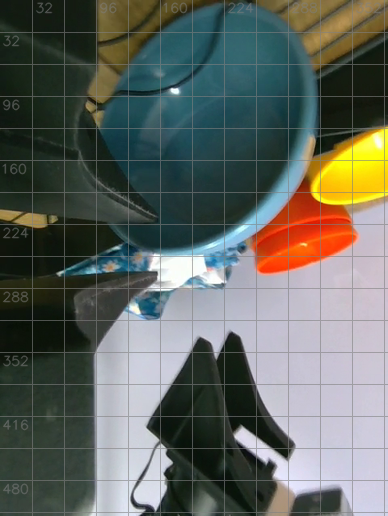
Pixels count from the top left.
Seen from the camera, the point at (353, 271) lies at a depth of 510 millimeters.
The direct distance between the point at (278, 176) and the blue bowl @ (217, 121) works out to 64 millimeters.
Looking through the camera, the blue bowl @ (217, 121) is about 163 millimeters away.
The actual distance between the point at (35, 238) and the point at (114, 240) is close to 97 millimeters.
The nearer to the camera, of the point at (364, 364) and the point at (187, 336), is the point at (364, 364).
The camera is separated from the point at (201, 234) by 139 millimeters.
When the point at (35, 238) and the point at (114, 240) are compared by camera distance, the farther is the point at (35, 238).
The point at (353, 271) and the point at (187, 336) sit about 340 millimeters from each other.
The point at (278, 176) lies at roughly 117 millimeters from the camera.
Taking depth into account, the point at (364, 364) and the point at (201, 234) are 461 millimeters apart.
